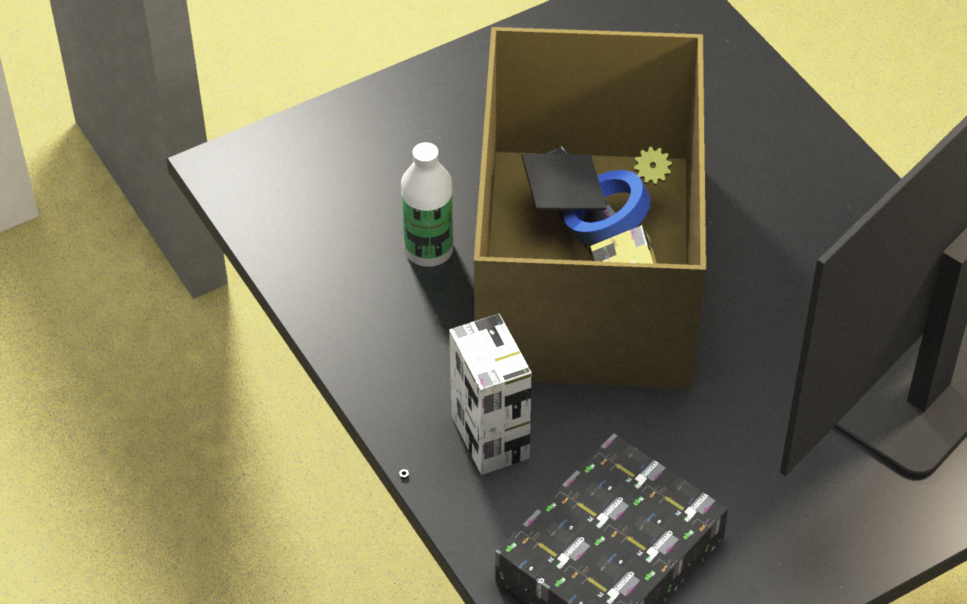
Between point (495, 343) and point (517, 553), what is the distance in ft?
0.775

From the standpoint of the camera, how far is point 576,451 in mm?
2551

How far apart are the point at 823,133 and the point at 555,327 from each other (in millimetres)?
561

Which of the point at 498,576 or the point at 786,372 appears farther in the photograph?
the point at 786,372

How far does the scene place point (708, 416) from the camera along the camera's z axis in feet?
8.472

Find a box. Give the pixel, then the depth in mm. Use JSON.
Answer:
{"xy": [490, 393], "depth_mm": 2416}

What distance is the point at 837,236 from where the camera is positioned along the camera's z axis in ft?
9.060

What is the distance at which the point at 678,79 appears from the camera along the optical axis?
107.64 inches

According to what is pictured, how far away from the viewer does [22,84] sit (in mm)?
4196

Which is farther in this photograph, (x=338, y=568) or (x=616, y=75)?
(x=338, y=568)

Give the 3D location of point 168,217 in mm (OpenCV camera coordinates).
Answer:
(-542, -145, 3756)

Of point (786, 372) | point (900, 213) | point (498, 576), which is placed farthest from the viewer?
point (786, 372)

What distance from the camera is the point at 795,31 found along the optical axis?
14.051 ft

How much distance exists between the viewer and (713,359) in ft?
8.652

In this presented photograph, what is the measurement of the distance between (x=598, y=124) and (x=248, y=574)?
1.088 metres

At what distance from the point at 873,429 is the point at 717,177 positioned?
44.1 centimetres

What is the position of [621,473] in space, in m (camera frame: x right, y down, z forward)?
(0.155, 0.193, 2.458)

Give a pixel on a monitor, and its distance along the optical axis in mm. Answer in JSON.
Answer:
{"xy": [883, 315], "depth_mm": 2332}

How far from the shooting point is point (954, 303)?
2424mm
